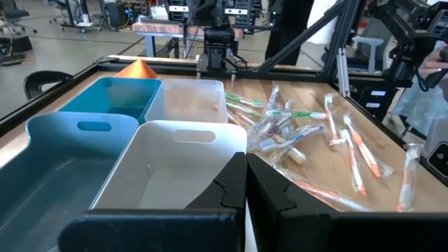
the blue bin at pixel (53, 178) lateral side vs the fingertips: Left
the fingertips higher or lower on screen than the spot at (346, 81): Lower
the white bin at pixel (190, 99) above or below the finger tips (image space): Above
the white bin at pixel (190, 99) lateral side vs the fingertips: Left
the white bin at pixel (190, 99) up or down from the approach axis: Down
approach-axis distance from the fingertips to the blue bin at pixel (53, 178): 16.6 centimeters
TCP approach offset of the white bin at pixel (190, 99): 40.9 centimeters
